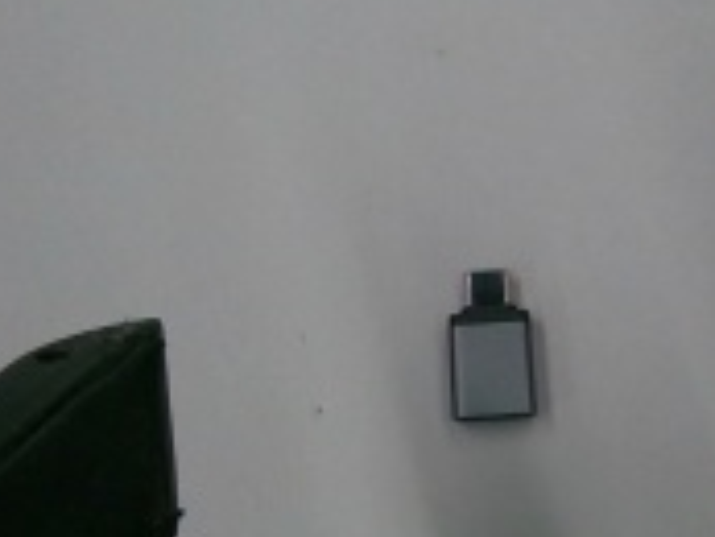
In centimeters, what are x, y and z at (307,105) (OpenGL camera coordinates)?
(-0.9, 3.2, -18.1)

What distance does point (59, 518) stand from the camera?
7.5 centimetres

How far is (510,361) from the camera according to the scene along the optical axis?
0.154 meters

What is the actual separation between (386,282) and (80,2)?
89mm

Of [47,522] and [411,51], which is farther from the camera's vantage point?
[411,51]

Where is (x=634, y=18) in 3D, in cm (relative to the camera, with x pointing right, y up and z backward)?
(5.5, 5.0, -17.3)

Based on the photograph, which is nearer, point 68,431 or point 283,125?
point 68,431

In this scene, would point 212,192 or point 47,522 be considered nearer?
point 47,522

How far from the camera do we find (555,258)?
0.163 m

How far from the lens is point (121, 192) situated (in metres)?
0.183

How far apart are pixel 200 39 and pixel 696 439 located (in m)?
0.124

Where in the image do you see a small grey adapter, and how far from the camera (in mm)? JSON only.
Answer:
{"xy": [489, 357], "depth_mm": 155}

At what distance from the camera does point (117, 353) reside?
8.6 cm

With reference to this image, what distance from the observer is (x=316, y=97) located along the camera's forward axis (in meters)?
0.181

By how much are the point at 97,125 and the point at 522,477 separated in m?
0.107

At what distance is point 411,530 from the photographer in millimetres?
155

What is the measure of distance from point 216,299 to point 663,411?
0.084 meters

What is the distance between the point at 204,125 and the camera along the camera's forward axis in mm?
184
